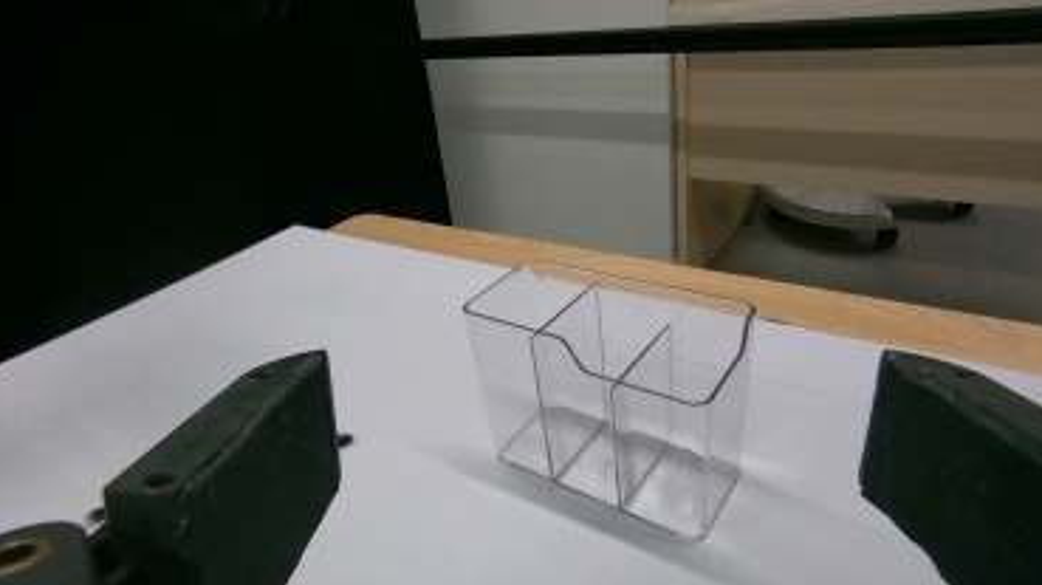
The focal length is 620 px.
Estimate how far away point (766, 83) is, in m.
1.329
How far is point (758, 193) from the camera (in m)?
2.049
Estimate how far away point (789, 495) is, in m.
0.306
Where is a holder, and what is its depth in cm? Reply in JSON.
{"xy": [614, 354], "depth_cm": 32.6}
